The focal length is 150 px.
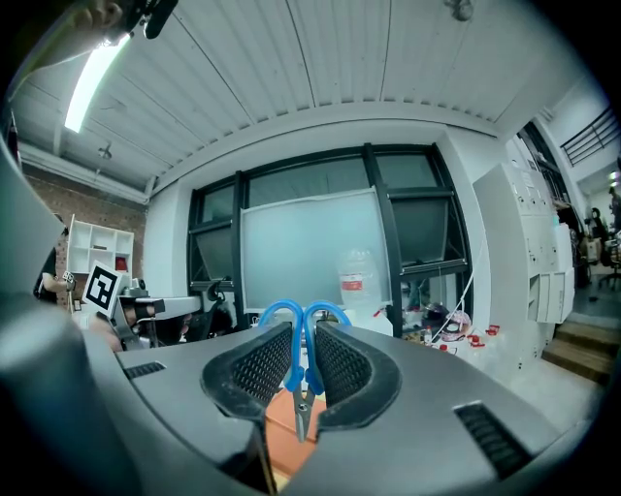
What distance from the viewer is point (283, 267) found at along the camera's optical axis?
157.8 cm

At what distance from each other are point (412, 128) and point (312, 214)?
60.60 inches

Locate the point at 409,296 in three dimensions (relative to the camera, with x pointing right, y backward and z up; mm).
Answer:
(1317, -1611, -613)

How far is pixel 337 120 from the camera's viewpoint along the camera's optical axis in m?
1.224

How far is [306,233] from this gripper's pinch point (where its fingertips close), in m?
1.479

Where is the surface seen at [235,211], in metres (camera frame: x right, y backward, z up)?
(-0.888, -1.682, 0.466)

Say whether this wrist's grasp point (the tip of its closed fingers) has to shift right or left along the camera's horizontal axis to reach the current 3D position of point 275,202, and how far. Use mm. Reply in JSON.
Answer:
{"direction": "left", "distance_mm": 372}

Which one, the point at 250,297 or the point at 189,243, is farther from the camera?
the point at 189,243

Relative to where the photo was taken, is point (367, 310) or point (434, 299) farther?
point (434, 299)

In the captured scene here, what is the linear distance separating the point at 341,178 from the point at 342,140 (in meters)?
0.443

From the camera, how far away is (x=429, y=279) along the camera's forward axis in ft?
5.141

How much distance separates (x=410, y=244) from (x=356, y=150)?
1.284 m

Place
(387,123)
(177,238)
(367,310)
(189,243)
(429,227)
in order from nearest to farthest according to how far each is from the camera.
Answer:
(367,310)
(387,123)
(429,227)
(177,238)
(189,243)

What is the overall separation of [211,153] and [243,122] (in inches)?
23.04

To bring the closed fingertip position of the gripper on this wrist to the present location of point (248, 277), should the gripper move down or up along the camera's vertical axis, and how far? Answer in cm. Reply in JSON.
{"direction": "down", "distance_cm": 28.2}

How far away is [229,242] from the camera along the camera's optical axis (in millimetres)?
1809

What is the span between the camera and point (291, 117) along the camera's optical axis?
1286mm

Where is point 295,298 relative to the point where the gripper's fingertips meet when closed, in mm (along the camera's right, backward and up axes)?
(-118, -1415, -479)

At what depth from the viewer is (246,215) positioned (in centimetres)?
173.9

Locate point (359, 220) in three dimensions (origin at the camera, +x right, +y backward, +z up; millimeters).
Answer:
(551, -1481, 304)

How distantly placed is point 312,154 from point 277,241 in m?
1.151

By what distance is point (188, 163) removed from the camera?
1571mm

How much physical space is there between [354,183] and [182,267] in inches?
100.21

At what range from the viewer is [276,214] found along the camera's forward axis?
166.1cm

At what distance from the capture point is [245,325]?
1558mm

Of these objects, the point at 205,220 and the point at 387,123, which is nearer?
the point at 387,123

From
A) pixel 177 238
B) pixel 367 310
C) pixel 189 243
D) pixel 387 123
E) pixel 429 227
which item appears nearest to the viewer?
pixel 367 310
